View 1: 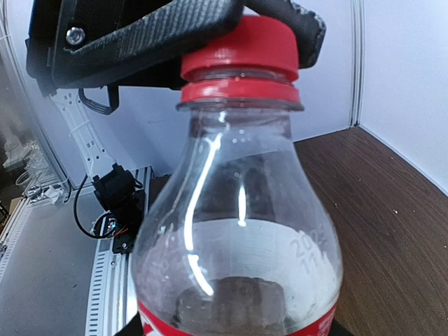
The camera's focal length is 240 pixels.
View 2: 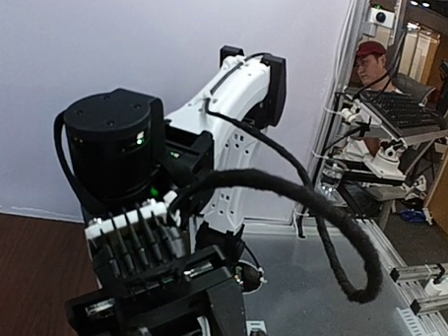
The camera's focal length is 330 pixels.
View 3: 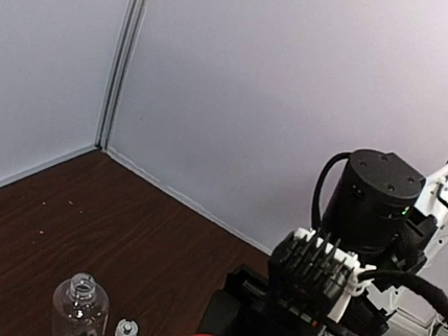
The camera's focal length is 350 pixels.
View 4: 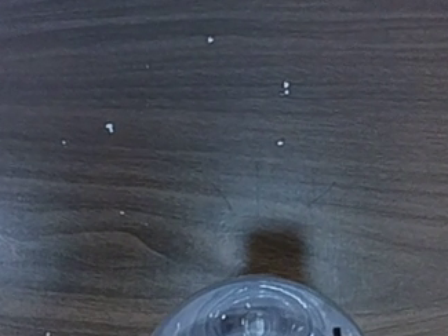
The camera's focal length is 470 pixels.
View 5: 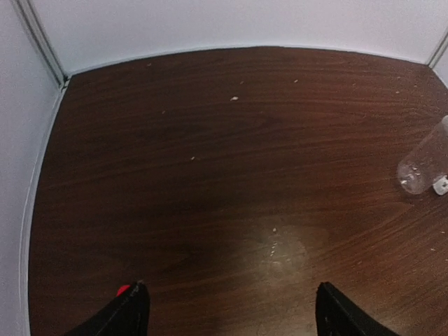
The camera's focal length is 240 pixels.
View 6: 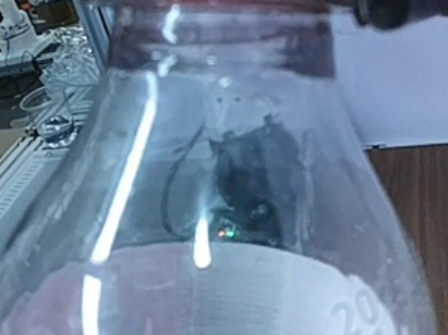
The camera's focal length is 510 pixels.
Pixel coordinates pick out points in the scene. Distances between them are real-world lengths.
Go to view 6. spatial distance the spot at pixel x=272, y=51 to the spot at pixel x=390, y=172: 23.0 inches
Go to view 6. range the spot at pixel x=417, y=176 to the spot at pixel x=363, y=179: 22.1 inches
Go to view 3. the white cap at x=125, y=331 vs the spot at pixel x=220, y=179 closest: the white cap at x=125, y=331
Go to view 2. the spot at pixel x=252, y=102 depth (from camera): 16.2 inches
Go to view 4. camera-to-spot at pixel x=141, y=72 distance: 11.6 inches
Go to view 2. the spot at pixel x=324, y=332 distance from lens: 22.4 inches
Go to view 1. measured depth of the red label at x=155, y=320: 2.2 inches
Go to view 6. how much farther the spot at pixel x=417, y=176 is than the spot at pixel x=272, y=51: 20.7 inches
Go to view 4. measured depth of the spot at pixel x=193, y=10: 11.9 inches
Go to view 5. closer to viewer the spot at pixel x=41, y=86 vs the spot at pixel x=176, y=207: the spot at pixel x=176, y=207
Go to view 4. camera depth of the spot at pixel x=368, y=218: 10.4 inches
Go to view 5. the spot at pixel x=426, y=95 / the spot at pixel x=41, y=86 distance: 38.4 inches
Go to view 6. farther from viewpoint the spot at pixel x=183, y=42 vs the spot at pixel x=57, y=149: the spot at pixel x=57, y=149
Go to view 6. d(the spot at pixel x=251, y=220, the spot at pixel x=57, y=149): 33.6 inches
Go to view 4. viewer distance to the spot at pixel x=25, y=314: 10.5 inches
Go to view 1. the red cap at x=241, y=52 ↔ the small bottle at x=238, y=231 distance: 1.7 inches
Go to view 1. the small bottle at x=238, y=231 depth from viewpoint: 2.2 inches
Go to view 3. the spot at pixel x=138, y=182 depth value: 33.4 inches
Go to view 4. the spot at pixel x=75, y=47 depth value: 12.0 inches
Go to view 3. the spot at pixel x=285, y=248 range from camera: 5.8 inches
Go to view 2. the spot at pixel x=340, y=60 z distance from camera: 27.1 inches
